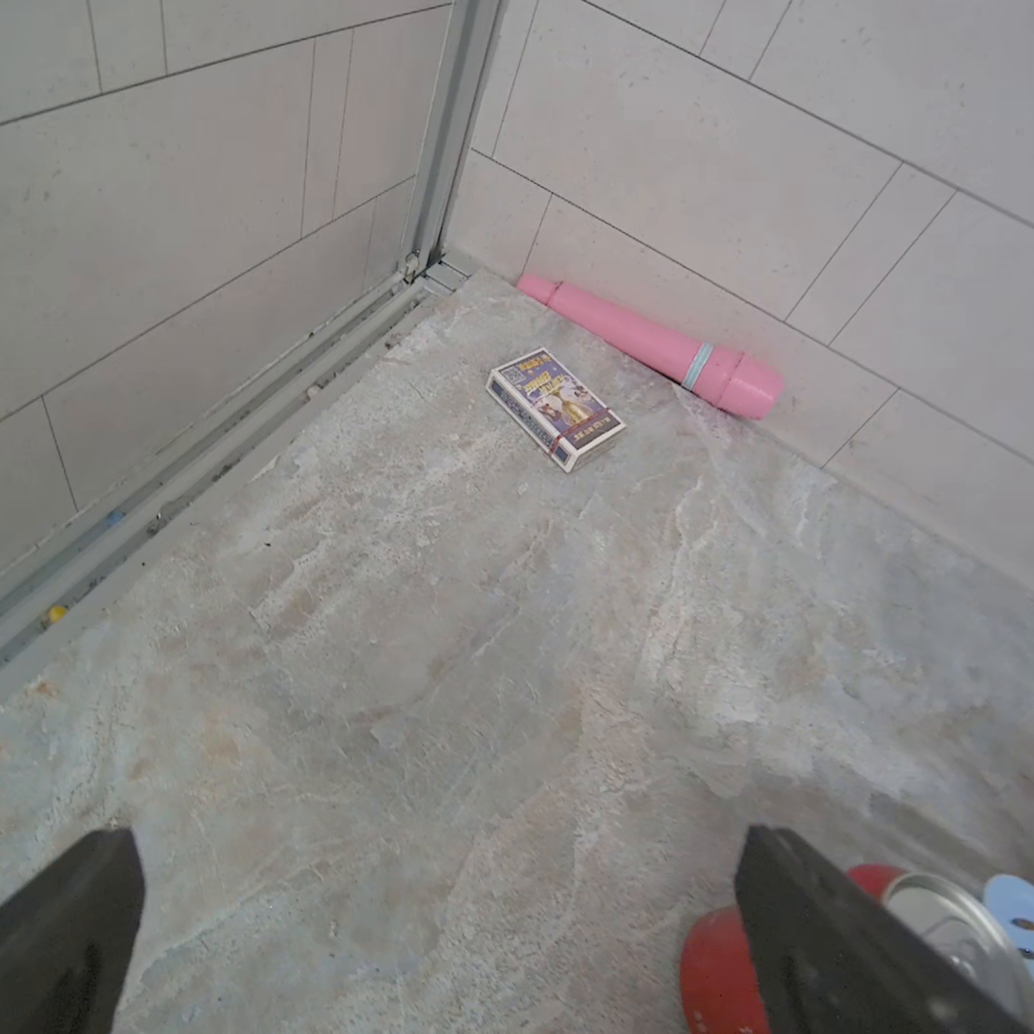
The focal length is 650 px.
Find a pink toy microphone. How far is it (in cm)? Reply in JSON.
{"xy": [717, 374], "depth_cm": 51.2}
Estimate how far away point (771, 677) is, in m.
0.38
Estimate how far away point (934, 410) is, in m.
0.49
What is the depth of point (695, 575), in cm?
40.8
